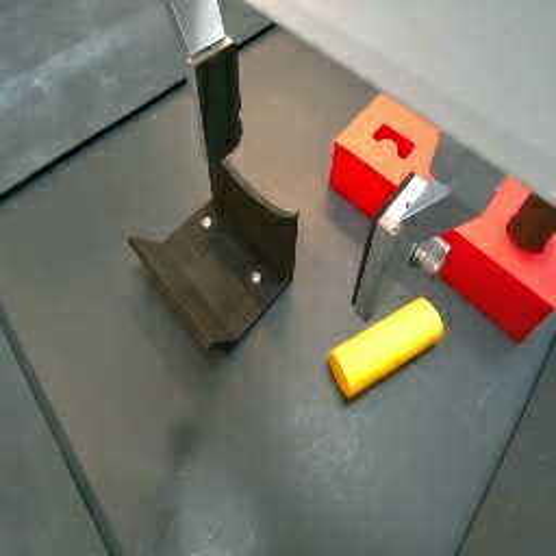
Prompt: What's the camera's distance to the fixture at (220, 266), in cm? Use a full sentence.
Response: By my estimate, the fixture at (220, 266) is 34.2 cm from the camera.

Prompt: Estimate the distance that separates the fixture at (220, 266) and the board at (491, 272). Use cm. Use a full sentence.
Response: From the fixture at (220, 266) to the board at (491, 272) it is 25.3 cm.

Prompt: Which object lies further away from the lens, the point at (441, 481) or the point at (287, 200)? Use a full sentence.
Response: Ranking the point at (441, 481) and the point at (287, 200) by depth, the farther comes out as the point at (287, 200).

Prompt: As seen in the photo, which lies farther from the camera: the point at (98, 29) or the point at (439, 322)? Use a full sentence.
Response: Between the point at (98, 29) and the point at (439, 322), the greater distance from the camera belongs to the point at (98, 29).

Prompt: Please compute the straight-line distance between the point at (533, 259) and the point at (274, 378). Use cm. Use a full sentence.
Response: The distance from the point at (533, 259) to the point at (274, 378) is 24.1 cm.

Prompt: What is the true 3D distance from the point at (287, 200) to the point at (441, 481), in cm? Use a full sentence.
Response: distance from the point at (287, 200) to the point at (441, 481) is roughly 25.4 cm

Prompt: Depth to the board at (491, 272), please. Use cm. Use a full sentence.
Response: The estimated depth of the board at (491, 272) from the camera is 30.2 cm.

